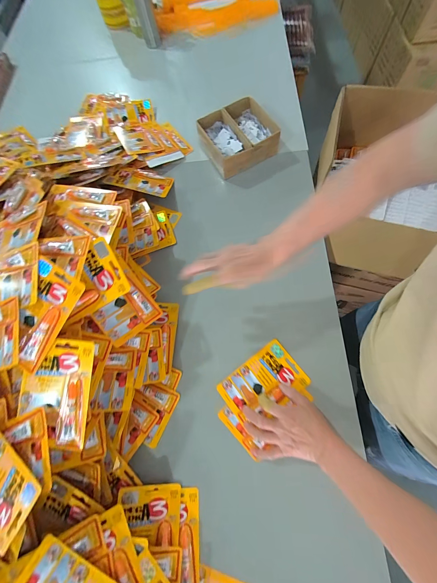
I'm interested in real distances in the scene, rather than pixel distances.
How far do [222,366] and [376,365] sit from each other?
27.9 cm

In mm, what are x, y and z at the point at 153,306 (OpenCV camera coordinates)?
(-130, 31, 485)

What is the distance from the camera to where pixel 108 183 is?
620 millimetres

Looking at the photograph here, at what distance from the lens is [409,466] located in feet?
1.44

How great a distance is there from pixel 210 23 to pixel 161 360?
119.3cm

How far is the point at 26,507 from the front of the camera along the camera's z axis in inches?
12.40

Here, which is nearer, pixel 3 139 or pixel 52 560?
pixel 52 560

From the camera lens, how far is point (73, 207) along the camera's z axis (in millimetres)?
486

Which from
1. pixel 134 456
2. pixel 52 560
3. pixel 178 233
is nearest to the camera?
pixel 52 560

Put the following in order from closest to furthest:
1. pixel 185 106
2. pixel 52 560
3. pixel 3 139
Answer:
pixel 52 560 < pixel 3 139 < pixel 185 106

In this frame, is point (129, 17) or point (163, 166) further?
point (129, 17)

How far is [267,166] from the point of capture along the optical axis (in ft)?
2.21

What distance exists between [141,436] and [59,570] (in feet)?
0.60

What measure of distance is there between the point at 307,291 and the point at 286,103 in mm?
1214

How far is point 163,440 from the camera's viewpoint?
0.47m

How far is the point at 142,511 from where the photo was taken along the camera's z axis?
42.1cm

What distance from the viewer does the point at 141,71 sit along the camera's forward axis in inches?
36.91

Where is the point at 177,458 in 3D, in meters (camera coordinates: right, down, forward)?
(-0.080, 0.324, 0.469)

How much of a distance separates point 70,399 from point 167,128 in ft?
2.58

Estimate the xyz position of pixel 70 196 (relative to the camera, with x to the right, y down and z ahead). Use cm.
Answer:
(-30.3, -19.4, 49.5)

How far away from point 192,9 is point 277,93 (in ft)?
1.62

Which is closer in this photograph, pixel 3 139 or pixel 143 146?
pixel 143 146

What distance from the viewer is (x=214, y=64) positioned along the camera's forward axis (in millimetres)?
997
